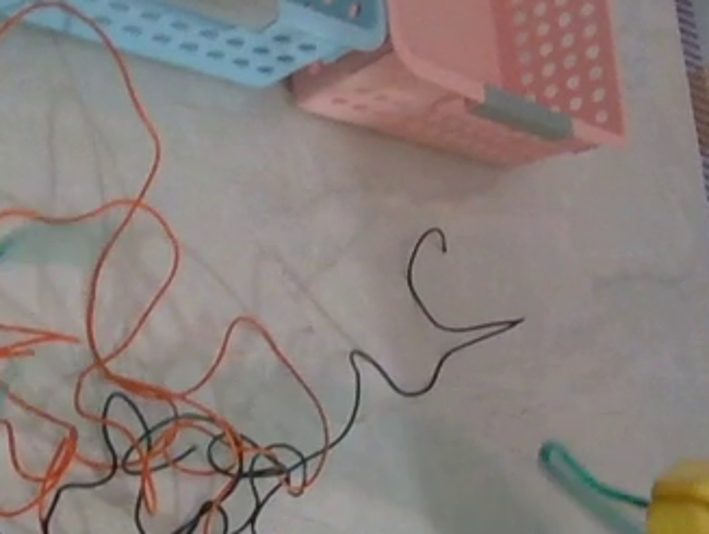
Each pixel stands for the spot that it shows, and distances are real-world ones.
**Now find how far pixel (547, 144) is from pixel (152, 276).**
264 mm

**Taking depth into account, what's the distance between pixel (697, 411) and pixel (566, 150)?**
277 mm

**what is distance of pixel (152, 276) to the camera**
370 mm

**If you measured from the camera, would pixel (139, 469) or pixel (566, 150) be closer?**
Pixel (139, 469)

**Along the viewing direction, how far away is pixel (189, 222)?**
390 mm

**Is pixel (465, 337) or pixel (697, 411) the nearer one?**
Pixel (465, 337)

